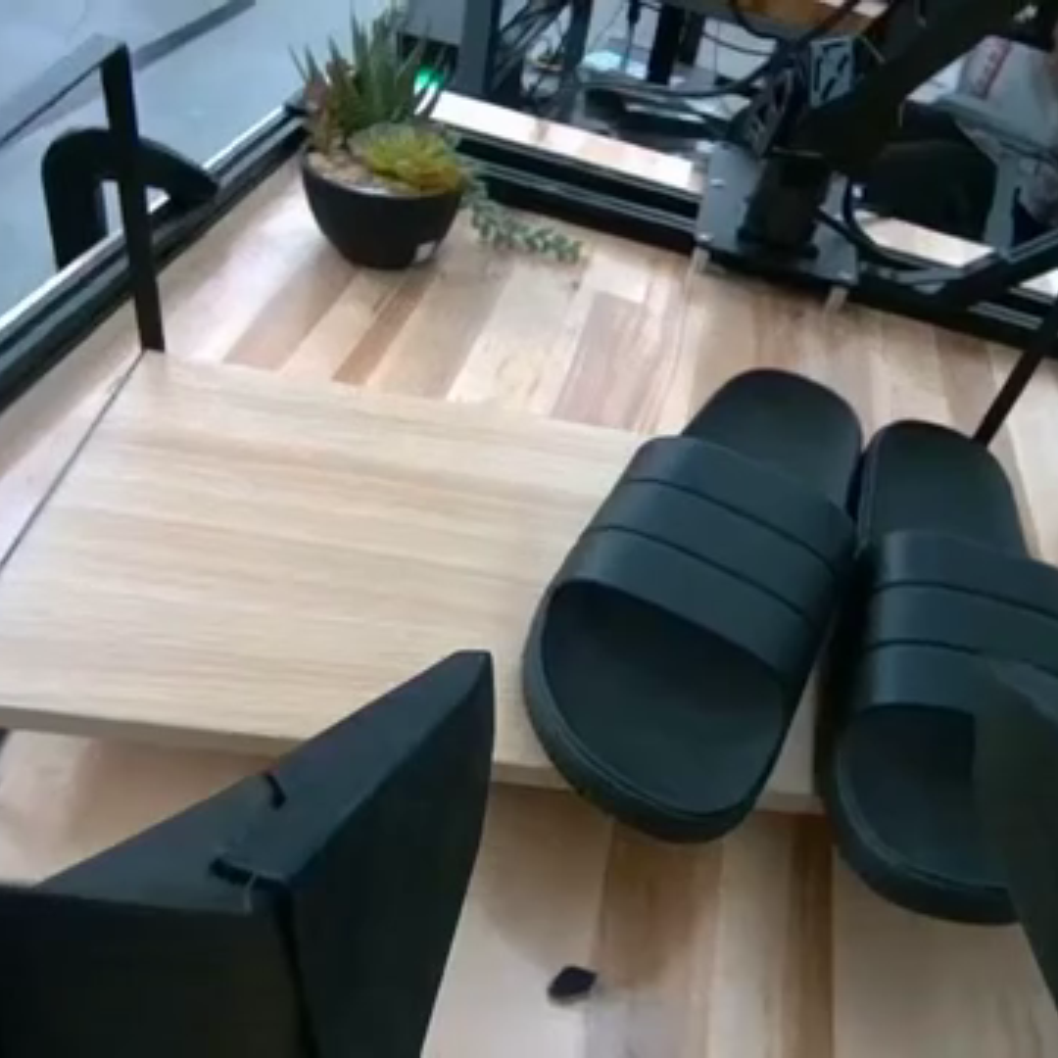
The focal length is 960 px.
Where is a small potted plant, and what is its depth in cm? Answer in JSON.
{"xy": [392, 180], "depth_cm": 58.2}
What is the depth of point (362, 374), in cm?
53.6
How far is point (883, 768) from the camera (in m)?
0.31
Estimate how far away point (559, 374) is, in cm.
58.2
